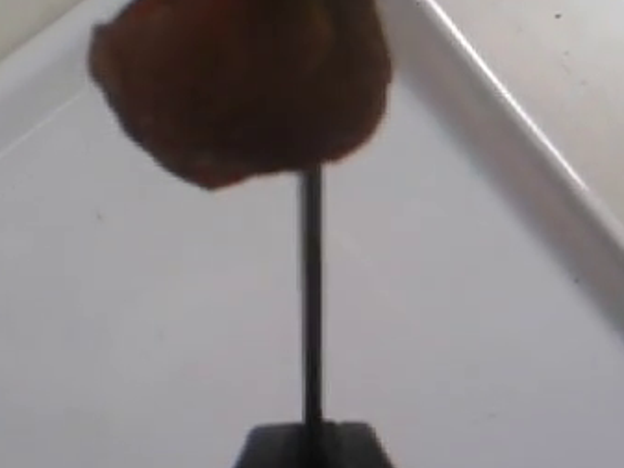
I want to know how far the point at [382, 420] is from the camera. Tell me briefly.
Looking through the camera, the point at [382, 420] is about 24.3cm away.
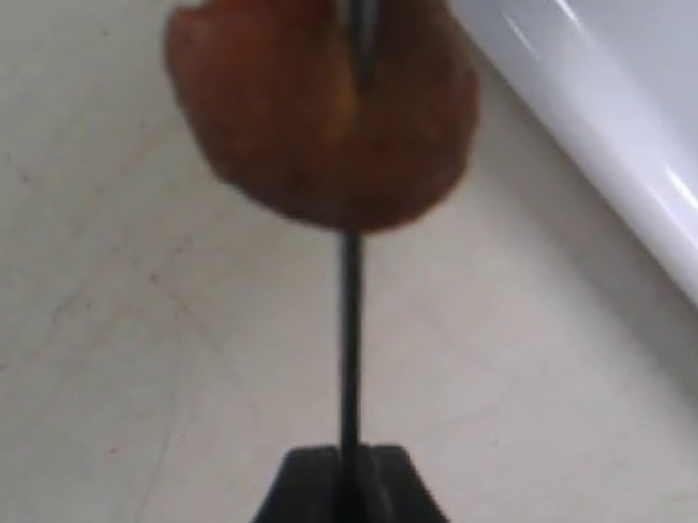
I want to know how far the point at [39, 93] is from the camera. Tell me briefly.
Looking through the camera, the point at [39, 93] is about 15.7cm away.
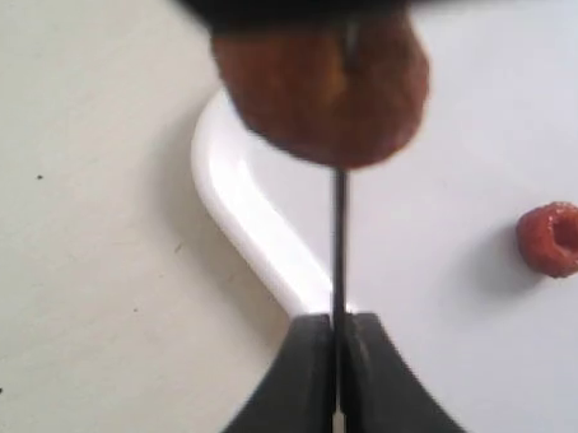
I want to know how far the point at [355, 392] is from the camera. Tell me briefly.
Looking through the camera, the point at [355, 392] is about 8.9cm away.
